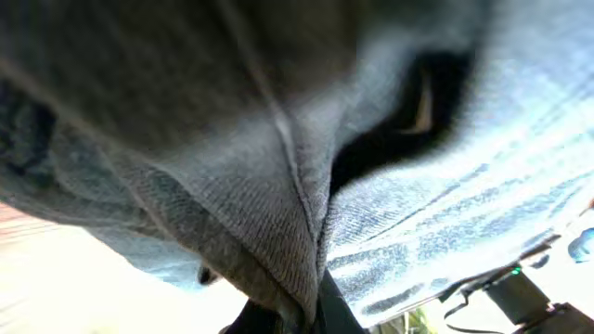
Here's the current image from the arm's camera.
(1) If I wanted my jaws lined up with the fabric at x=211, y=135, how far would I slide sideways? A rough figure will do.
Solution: Roughly 25 mm left.
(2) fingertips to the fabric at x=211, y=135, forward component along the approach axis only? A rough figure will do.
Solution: Estimated 16 mm.
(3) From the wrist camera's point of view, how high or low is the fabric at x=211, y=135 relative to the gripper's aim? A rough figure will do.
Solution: 41 mm up in the tool frame.
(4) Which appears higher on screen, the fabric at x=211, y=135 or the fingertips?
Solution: The fabric at x=211, y=135 is higher in the photo.
